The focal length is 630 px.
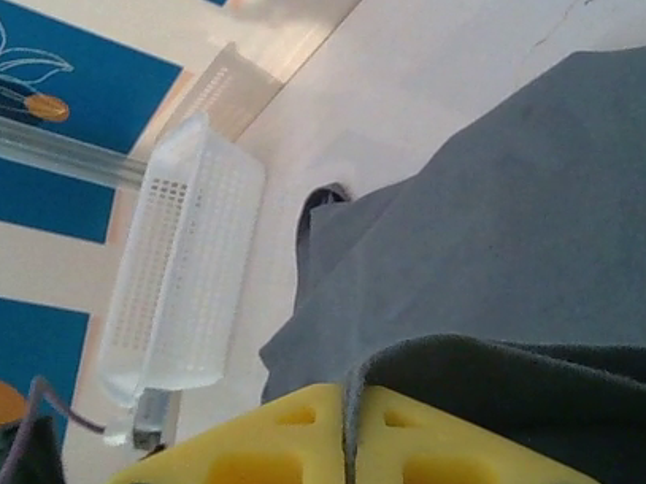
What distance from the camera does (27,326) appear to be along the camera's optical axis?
85.7cm

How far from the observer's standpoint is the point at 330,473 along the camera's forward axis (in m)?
0.069

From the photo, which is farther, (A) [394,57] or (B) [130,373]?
(B) [130,373]

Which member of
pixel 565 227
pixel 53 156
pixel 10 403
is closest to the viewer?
pixel 565 227

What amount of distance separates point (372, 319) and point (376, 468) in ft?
1.219

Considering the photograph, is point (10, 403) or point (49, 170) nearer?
point (10, 403)

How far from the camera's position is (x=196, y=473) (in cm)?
6.9

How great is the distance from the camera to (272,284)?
70.0 cm

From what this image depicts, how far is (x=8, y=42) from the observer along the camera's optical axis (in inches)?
29.82

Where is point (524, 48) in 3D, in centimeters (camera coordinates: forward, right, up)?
(42.6, 14.3, 13.7)

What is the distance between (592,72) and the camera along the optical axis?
1.031 ft

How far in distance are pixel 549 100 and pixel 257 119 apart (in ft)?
1.933

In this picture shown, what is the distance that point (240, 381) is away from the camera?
70.9cm

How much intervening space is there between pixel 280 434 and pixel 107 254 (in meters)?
0.929

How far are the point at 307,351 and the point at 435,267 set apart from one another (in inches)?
6.40

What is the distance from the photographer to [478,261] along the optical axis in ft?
1.169

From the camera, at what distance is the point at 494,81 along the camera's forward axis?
44.6 centimetres

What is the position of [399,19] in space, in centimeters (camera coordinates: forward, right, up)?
(59.2, 7.5, 21.7)

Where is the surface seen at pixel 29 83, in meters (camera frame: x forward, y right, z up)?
(0.830, -0.392, 0.213)

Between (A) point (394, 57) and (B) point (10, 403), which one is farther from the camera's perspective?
(B) point (10, 403)

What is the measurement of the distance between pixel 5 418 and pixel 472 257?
2.258 ft

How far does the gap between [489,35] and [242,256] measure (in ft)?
1.359

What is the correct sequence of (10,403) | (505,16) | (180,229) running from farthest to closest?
1. (10,403)
2. (180,229)
3. (505,16)
